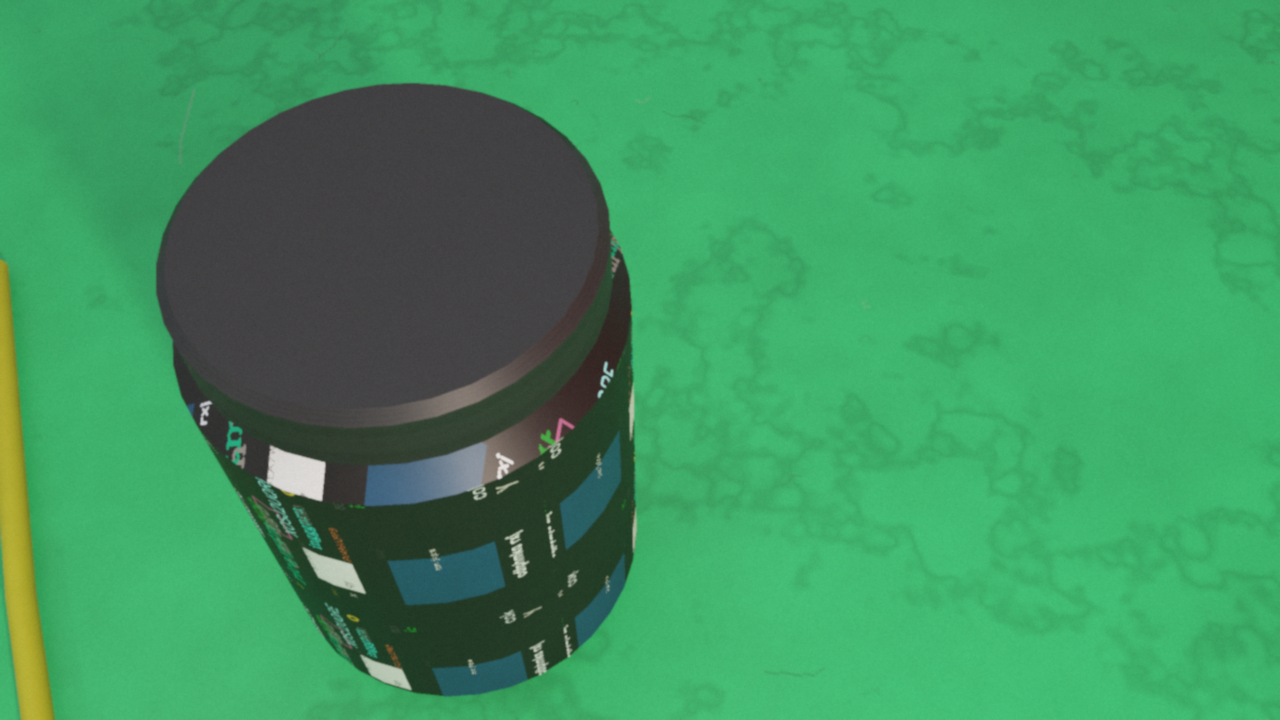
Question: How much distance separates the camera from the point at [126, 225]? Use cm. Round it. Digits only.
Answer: 34

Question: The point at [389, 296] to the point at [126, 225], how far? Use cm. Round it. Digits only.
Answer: 20

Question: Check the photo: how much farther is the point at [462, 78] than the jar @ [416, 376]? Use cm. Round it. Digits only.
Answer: 21

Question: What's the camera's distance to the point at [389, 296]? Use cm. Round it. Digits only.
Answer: 18

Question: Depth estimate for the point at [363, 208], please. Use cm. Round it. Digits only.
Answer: 19

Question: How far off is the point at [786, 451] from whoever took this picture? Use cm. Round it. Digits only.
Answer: 30

